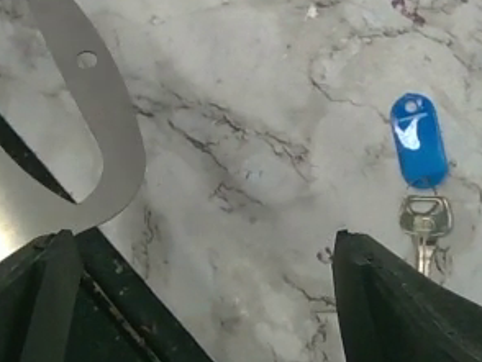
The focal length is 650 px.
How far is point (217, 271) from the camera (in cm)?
35.4
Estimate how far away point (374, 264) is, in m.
0.12
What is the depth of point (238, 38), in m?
0.37
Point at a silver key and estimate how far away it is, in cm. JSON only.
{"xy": [427, 220], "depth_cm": 31.7}
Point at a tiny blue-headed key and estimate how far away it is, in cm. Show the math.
Pixel: (415, 125)
Endpoints: (408, 93), (428, 188)
Size in pixels = sqrt((428 - 408)^2 + (188 - 93)^2) = 97 px
Real size ≈ 4.9 cm
Distance from the camera = focal length * real size / size in pixels = 650 * 4.9 / 97 = 32.8 cm
